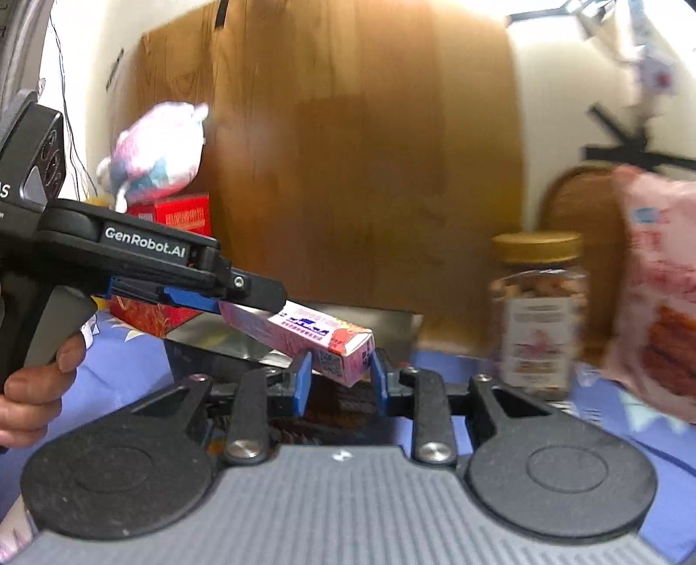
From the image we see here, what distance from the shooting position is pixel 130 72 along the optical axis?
17.63 inches

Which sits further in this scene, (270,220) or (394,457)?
(270,220)

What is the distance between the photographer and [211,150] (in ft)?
1.424

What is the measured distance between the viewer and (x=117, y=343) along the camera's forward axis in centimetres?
38.0

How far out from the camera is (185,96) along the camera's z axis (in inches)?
16.56

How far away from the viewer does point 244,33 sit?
346mm

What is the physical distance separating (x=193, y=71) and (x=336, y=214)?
34.1 cm

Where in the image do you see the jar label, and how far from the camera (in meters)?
(537, 335), 0.234 meters

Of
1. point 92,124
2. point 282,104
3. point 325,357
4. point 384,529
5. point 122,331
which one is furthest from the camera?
point 92,124

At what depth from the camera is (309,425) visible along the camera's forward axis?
20.3 cm

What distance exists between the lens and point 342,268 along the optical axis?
40.7 centimetres

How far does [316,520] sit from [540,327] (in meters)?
0.257

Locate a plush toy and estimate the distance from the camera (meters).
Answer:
[156,148], 0.335 meters

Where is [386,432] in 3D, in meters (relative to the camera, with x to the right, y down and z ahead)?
(0.030, 0.098, 0.188)

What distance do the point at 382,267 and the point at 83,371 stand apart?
41.4 centimetres

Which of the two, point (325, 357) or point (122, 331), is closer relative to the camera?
point (325, 357)

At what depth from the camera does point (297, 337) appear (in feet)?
0.490

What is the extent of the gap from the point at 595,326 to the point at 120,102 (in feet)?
2.887

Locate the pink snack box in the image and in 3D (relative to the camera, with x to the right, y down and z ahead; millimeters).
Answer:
[304, 333], at (-16, 25, 148)

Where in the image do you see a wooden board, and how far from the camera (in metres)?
(348, 174), 0.360 metres

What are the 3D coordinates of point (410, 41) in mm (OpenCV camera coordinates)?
(77, -255, 275)
